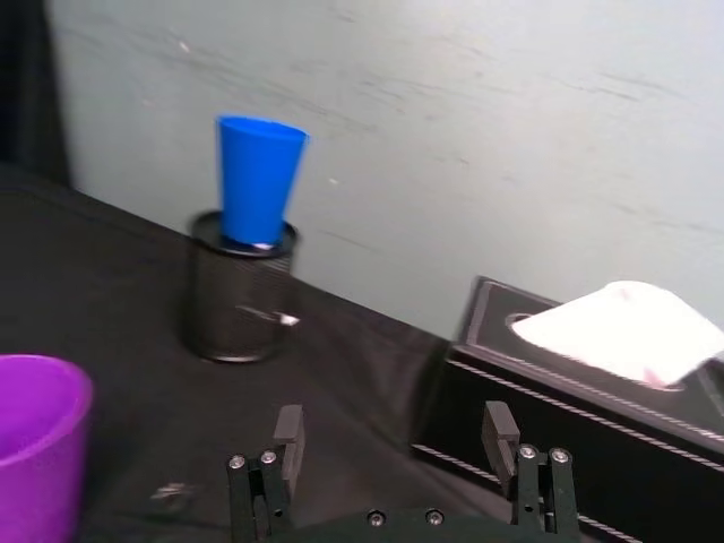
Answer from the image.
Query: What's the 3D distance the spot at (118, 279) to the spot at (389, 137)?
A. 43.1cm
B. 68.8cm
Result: A
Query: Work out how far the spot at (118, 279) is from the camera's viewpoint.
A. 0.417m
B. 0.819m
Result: A
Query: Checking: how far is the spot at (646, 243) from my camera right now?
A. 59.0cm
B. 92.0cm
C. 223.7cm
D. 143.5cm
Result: A
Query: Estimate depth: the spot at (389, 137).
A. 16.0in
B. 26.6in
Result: B
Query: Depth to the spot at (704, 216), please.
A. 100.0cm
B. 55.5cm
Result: B
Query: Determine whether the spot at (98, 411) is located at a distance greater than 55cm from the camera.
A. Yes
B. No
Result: B
